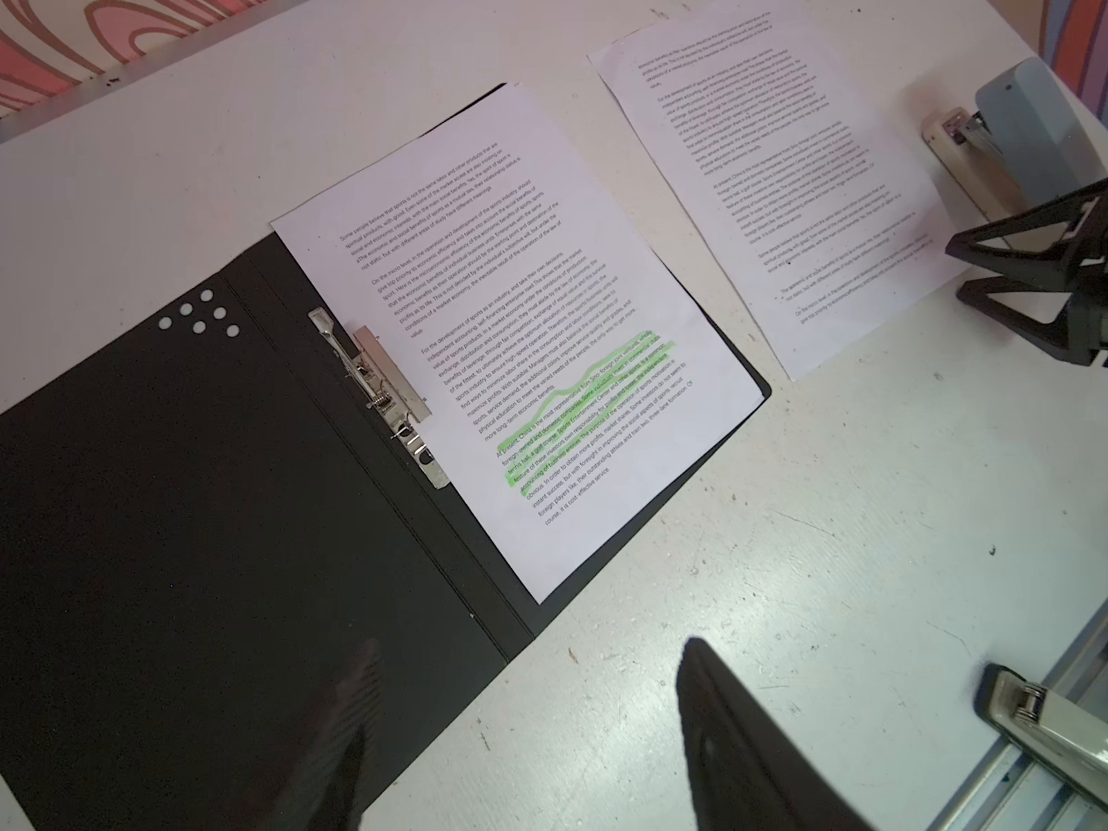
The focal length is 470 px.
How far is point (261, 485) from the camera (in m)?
0.289
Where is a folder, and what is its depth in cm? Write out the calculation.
Position in the image: (142, 575)
Endpoints: (156, 312), (436, 734)
Apparent size = √((436 - 156)² + (734 - 312)²) = 506 px
Physical size ≈ 30.4 cm
Distance from the camera = focal length · physical size / apparent size = 470 · 30.4 / 506 = 28.2 cm
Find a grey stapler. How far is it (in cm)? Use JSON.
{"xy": [1019, 129], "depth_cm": 35.3}
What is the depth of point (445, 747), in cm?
27.1
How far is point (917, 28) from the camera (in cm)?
42.9
